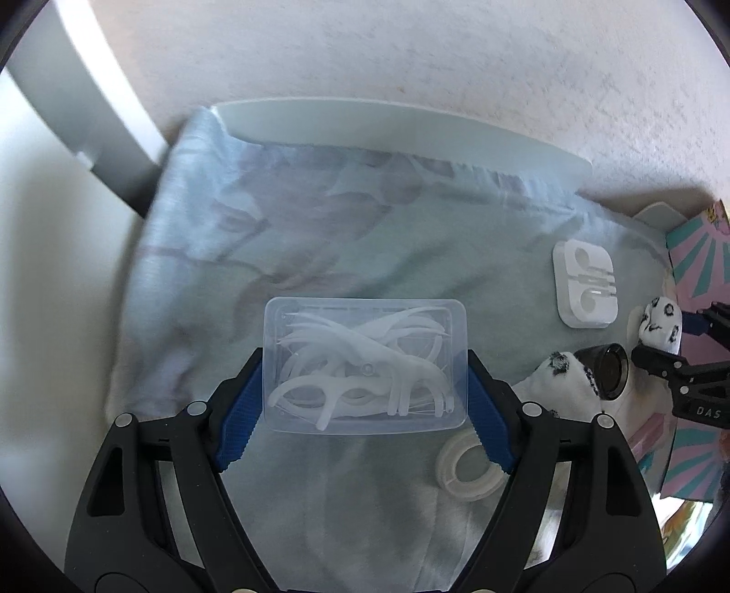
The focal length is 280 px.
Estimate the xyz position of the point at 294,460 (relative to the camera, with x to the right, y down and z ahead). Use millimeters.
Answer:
(-41, 99, 144)

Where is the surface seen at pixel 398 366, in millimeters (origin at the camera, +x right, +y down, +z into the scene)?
(14, 28, 108)

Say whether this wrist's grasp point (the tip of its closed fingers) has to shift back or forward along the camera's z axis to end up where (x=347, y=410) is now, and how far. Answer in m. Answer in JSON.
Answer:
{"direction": "back", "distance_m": 0.029}

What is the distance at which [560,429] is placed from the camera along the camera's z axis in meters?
0.064

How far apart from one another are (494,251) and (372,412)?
0.509 feet

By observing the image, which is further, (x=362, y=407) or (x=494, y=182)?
(x=494, y=182)

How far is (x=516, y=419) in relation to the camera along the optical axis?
0.226ft

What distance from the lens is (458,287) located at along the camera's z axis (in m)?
0.183

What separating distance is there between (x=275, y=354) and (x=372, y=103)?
7.15 inches

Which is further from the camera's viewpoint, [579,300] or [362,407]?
[579,300]

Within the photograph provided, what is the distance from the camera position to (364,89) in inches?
6.26

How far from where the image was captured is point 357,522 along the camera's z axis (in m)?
0.133

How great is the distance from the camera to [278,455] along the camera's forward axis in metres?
0.145

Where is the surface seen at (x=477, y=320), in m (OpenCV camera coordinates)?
(0.076, 0.016, 0.177)

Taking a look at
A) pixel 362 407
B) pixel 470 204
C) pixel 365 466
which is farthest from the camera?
pixel 470 204

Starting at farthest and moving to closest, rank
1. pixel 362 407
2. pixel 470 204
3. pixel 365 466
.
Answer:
pixel 470 204 > pixel 365 466 > pixel 362 407

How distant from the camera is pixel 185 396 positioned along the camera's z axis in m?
0.150

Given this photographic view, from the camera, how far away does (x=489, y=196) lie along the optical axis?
0.208 meters

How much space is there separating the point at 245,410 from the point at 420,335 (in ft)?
0.245

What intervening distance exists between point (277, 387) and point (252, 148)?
0.211m

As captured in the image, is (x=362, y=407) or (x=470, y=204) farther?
(x=470, y=204)

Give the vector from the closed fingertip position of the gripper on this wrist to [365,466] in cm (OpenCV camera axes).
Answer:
(0.2, 6.7, 1.5)

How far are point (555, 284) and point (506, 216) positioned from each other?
2.73 inches

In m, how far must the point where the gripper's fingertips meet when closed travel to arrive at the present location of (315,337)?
0.031

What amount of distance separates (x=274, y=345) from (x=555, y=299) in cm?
20.7

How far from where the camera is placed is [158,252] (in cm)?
16.1

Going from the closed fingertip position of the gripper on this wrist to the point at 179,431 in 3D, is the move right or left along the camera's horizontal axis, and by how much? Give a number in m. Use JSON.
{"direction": "left", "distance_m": 0.052}
